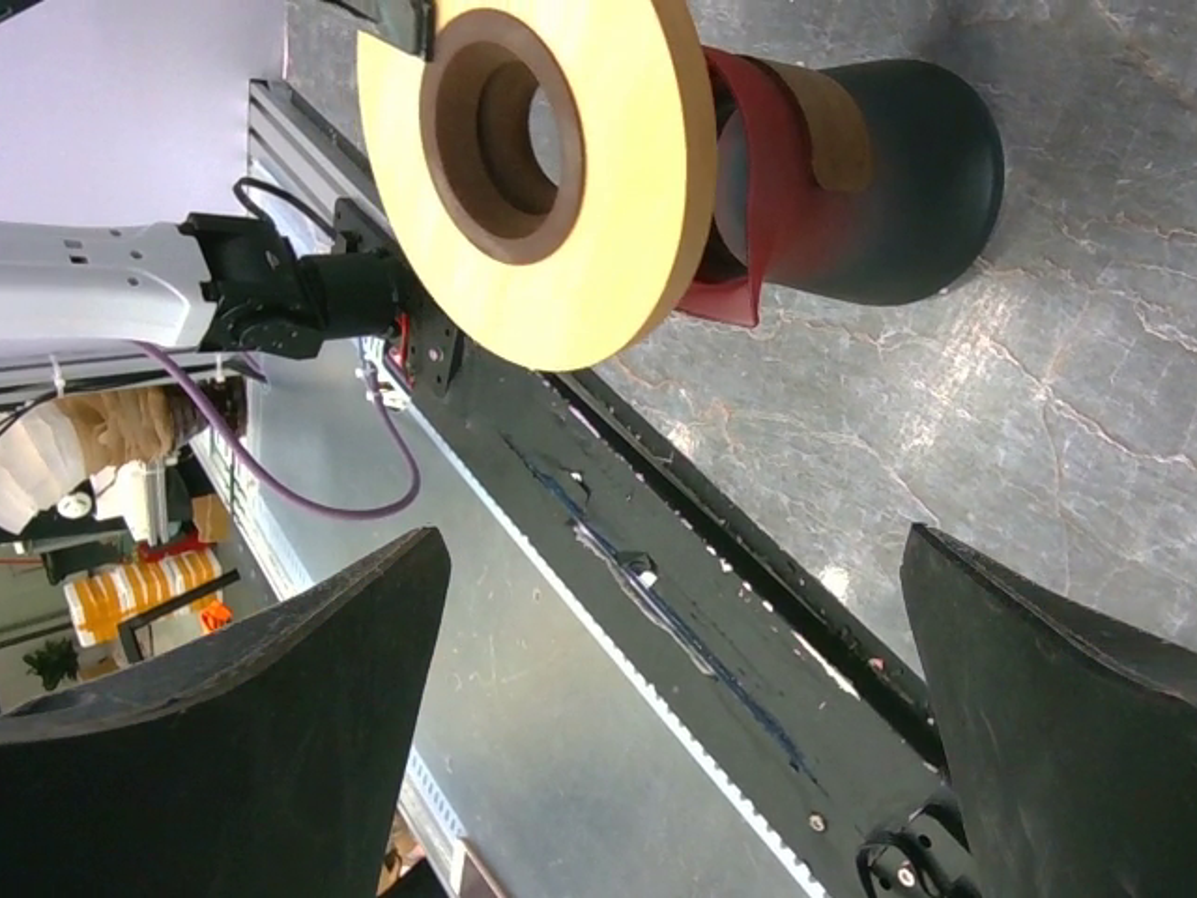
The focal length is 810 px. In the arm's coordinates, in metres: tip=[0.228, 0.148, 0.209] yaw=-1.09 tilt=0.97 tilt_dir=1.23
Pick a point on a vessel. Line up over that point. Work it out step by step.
Vessel: pixel (885, 169)
Where the gripper would land: (1069, 406)
Offset right in the image ≈ -0.038 m
Offset up in the image ≈ 0.078 m
Image right, in the arm's axes = (cos(yaw), sin(yaw)) = (cos(-1.09), sin(-1.09)) = (0.462, -0.887)
Image up, in the arm's axes = (-sin(yaw), cos(yaw)) = (0.887, 0.462)
Move = offset right · image right + offset up · image up = -0.038 · (0.462, -0.887) + 0.078 · (0.887, 0.462) = (0.052, 0.070) m
Target = tip + move = (0.228, 0.148) + (0.052, 0.070) = (0.280, 0.218) m
Length of the move = √(0.052² + 0.070²) = 0.087 m
Lined up already (within 0.02 m)? 0.087 ≥ 0.02, so no
